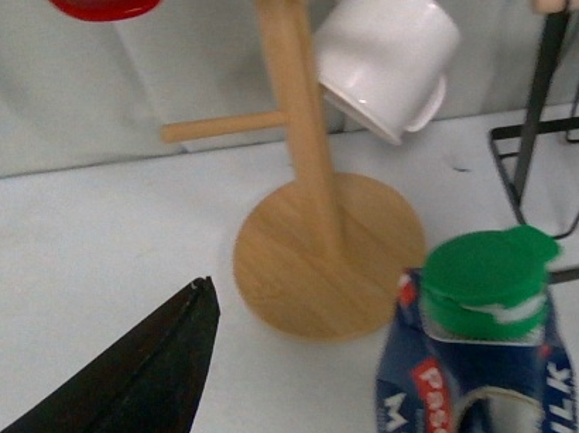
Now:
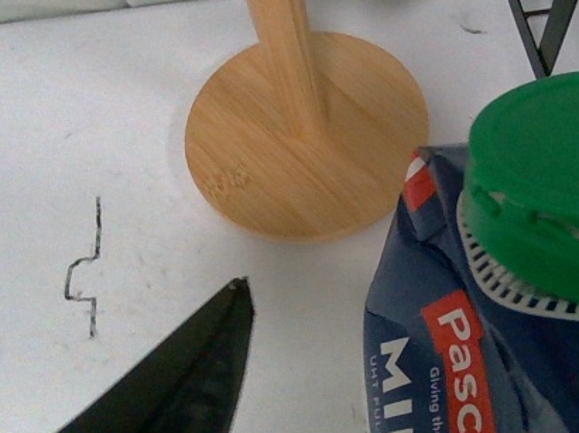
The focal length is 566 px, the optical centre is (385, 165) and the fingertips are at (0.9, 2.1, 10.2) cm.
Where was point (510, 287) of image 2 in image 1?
[443, 333]
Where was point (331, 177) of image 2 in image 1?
[347, 288]
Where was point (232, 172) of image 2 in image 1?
[269, 286]
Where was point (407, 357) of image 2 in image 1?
[404, 406]
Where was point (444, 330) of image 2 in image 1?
[424, 383]
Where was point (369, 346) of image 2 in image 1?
[378, 402]
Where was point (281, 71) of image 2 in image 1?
[312, 208]
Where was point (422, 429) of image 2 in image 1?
out of view
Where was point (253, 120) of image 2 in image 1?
[287, 244]
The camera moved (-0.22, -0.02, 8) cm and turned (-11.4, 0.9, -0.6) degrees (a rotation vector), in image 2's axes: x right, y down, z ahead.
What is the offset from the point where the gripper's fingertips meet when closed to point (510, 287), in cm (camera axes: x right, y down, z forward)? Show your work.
Same point in image 1: (443, 333)
Lens distortion: small
Corrected for the turn = (443, 333) rotated by (11.4, -0.9, 0.6) degrees = (431, 216)
Shift in x = 431 - 510 = -79 px
Pixels from centre = 431 - 385 = 46 px
Depth = (focal length · move right - pixels from centre · move ahead) / shift = (566 · (-0.22) - 46 · 8) / (-79) = (-124.52 - 368) / (-79) = -492.52 / (-79) = 6.2 cm
Right of the camera = (x - centre x) · depth / focal length = (510 - 385) · 6.2 / 566 = 1.4 cm
Down from the camera = (y - centre y) · depth / focal length = (287 - 165) · 6.2 / 566 = 1.3 cm
Offset = (right, down, depth) - fingertips = (1.4, 1.3, 6.2) - (0.9, 2.1, 10.2) = (0.5, -0.8, -4.0) cm
Between the fingers? no
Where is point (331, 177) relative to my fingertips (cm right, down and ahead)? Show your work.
Same point in image 1: (347, 288)
Lens distortion: small
Corrected for the turn = (347, 288) rotated by (11.4, -0.9, 0.6) degrees = (338, 173)
Shift in x = 338 - 331 = 7 px, too small to triangulate
Estimated depth ≈ 27.8 cm
Right of the camera = (x - centre x) · depth / focal length = (331 - 385) · 27.8 / 566 = -2.7 cm
Down from the camera = (y - centre y) · depth / focal length = (177 - 165) · 27.8 / 566 = 0.6 cm
Offset = (right, down, depth) - fingertips = (-2.7, 0.6, 27.8) - (0.9, 2.1, 10.2) = (-3.6, -1.5, 17.6) cm
Between the fingers? no
